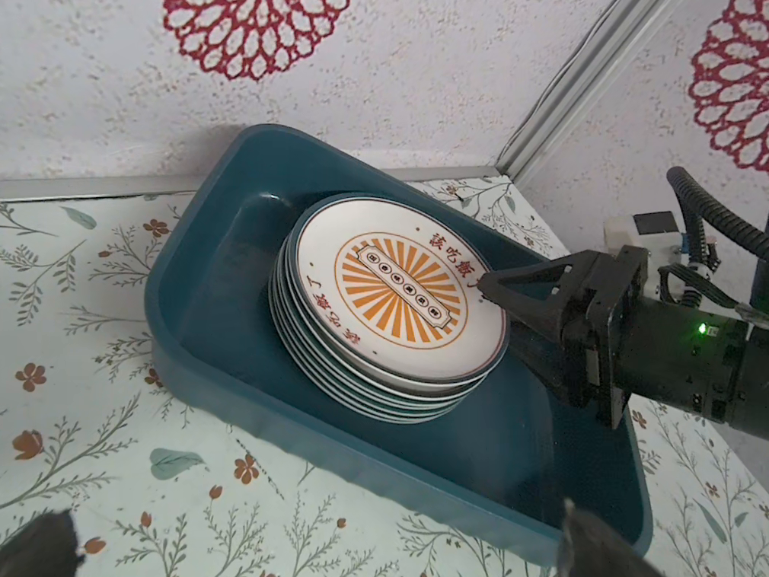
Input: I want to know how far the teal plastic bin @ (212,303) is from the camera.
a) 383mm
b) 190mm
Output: a
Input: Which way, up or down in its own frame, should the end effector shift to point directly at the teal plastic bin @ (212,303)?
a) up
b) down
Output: b
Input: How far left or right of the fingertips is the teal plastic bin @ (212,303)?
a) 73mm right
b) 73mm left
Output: b
